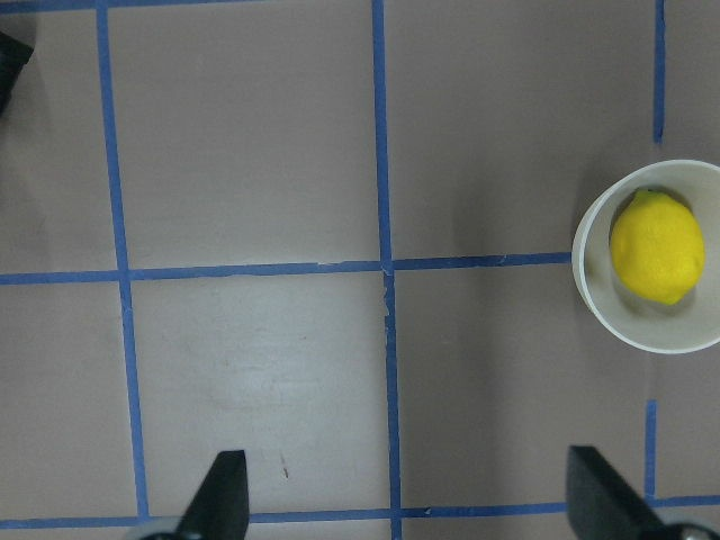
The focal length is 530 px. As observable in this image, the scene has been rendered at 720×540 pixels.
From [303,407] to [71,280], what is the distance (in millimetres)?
238

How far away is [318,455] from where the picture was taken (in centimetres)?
49.4

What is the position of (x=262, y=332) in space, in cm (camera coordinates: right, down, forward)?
(-9.7, 5.8, 47.8)

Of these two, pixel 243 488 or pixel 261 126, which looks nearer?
pixel 243 488

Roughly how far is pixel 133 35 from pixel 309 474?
419mm

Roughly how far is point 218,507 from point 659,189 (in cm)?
45.7

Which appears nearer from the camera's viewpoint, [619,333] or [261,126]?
[619,333]

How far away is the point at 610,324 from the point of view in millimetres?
423

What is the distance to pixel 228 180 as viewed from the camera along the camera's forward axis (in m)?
0.460

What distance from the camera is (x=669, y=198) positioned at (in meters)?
0.440

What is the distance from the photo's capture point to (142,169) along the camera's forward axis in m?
0.459

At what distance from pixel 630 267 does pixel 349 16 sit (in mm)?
316

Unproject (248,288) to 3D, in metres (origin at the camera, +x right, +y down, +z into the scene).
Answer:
(-0.109, 0.018, 0.473)

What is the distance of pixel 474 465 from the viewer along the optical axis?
19.53 inches

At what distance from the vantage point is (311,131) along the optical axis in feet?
1.488

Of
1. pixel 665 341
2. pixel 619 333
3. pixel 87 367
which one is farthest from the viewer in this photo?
pixel 87 367

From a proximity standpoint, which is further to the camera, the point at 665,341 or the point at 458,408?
the point at 458,408

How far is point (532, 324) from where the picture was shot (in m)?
0.479

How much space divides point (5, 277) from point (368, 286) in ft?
1.073

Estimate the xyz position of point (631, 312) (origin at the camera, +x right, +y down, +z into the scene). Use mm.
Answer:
(236, 39, 472)

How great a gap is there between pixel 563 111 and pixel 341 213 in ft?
0.687

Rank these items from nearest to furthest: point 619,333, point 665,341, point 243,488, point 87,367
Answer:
point 243,488 < point 619,333 < point 665,341 < point 87,367

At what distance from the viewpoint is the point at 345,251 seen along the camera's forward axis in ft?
1.541
